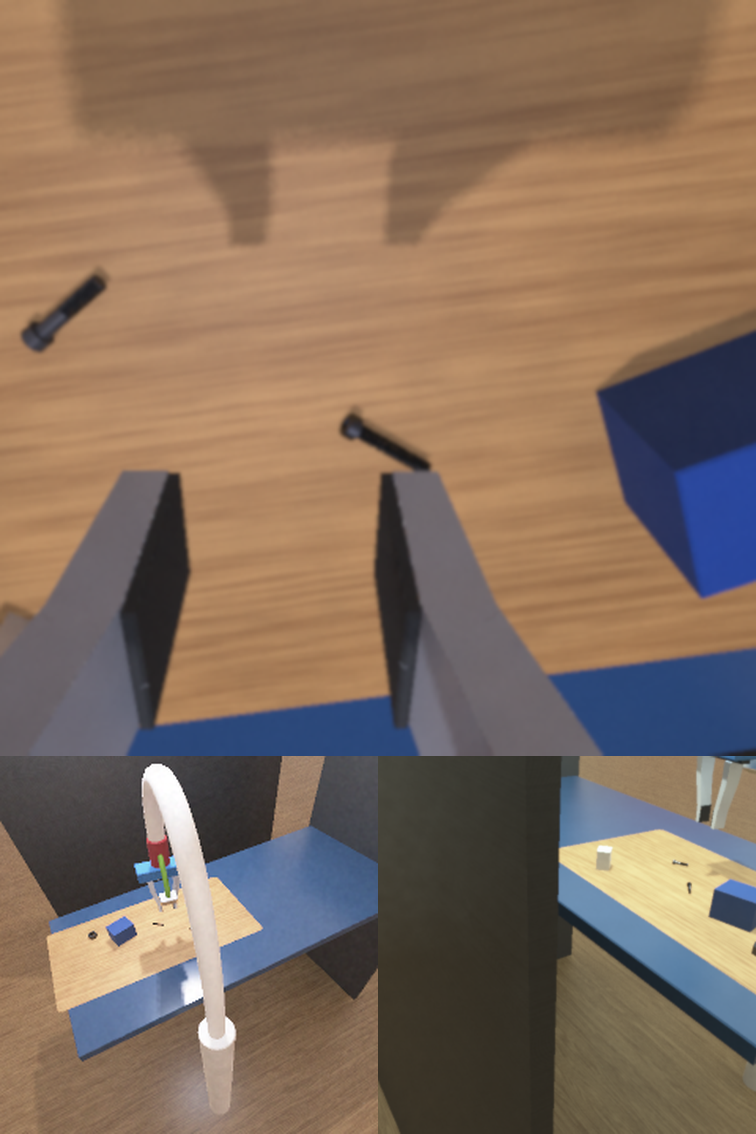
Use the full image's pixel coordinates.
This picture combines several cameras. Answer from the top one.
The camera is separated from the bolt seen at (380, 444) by 22.3 cm.
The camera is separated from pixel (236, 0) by 16.2 cm.
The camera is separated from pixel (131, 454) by 21.8 cm.
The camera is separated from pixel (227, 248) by 19.1 cm.
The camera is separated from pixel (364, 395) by 22.1 cm.
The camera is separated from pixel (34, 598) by 24.2 cm.
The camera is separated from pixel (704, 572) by 20.6 cm.
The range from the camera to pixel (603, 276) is 21.3 cm.
